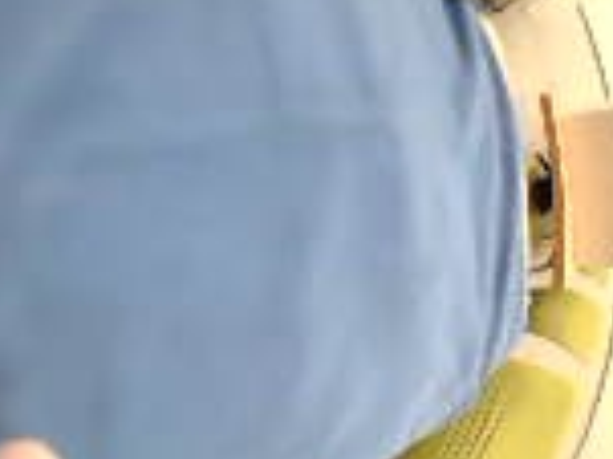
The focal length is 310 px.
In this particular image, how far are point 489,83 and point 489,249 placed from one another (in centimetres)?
18.3

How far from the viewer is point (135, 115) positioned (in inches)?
4.34

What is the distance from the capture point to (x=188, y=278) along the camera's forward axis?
122 millimetres

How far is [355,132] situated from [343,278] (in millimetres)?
85

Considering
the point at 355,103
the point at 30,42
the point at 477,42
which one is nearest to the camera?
the point at 30,42

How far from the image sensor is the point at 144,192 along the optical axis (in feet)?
0.37

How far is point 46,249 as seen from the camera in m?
0.09

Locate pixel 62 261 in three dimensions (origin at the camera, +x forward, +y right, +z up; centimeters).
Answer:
(9.3, -9.2, -1.1)

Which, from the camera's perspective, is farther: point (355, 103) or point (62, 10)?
point (355, 103)

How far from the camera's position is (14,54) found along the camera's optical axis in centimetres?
7.8

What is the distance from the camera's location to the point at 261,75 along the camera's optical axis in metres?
0.14

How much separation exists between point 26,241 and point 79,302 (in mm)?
32

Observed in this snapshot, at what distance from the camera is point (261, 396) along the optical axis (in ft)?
0.46

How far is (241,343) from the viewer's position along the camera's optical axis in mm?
136

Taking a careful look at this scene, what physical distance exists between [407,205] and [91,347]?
0.20 meters

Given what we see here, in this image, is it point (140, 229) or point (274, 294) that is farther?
point (274, 294)

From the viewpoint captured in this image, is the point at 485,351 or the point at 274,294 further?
the point at 485,351

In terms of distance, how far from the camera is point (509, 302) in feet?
1.03

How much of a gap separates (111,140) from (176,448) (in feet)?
0.47

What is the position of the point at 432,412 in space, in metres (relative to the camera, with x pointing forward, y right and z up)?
(0.239, 0.118, -0.159)

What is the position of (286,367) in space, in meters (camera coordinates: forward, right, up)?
(0.150, -0.009, -0.072)

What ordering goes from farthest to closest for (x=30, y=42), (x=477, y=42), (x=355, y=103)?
(x=477, y=42) → (x=355, y=103) → (x=30, y=42)

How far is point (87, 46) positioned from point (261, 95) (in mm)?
83
